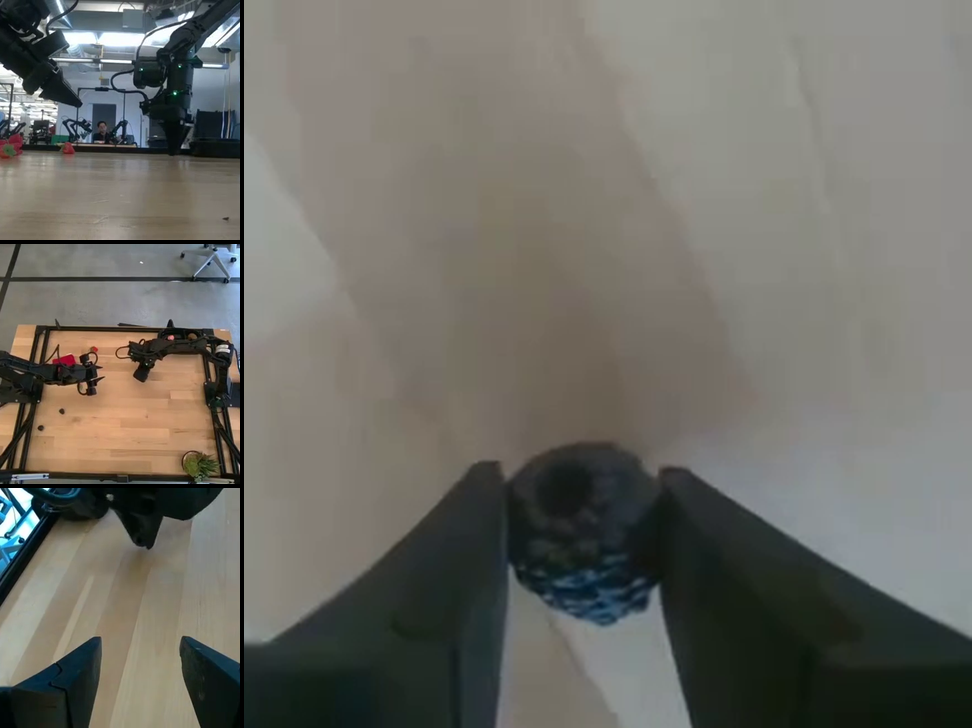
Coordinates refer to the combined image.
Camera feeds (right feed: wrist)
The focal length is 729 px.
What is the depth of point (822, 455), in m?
0.131
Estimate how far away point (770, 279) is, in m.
0.124
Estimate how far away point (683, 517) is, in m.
0.090
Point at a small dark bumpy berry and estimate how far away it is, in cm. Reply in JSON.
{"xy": [583, 537], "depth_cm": 10.4}
